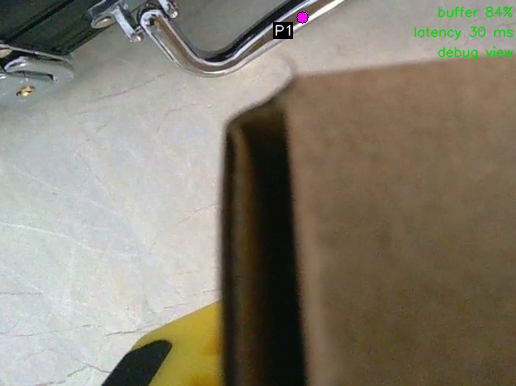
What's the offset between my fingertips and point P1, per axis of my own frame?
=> 0.6cm left, 3.8cm up, 9.7cm forward.
